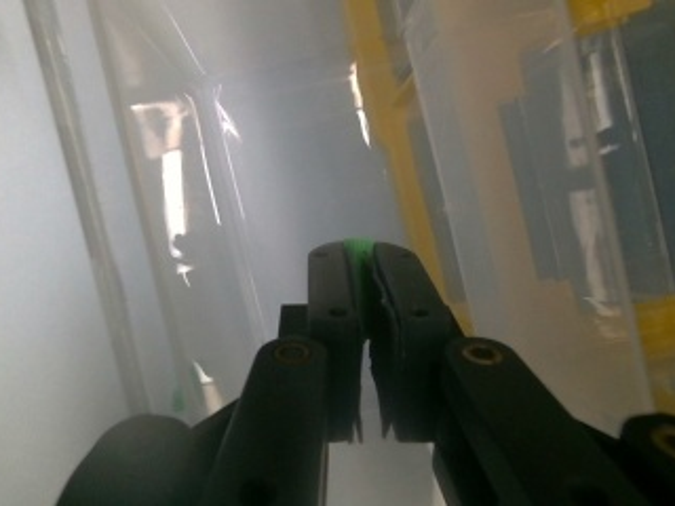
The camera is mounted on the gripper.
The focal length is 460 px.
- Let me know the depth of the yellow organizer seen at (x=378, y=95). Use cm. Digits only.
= 25.5
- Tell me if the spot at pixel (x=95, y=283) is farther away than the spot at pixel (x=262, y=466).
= Yes
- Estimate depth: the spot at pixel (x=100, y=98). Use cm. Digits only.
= 24.7
